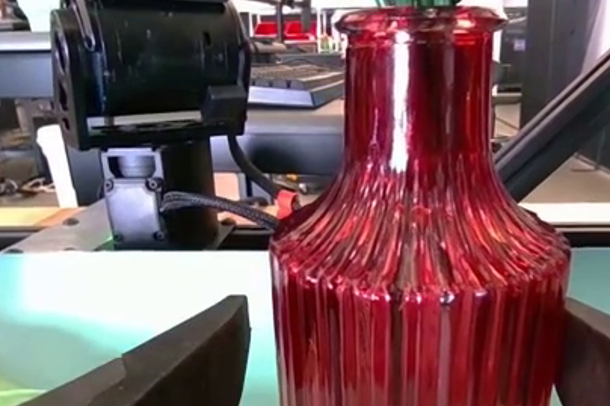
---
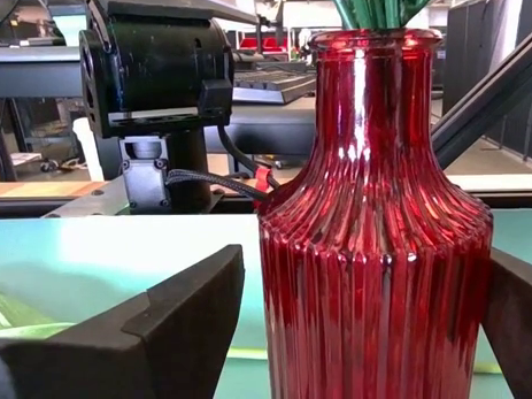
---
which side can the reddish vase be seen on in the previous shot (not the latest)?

Right

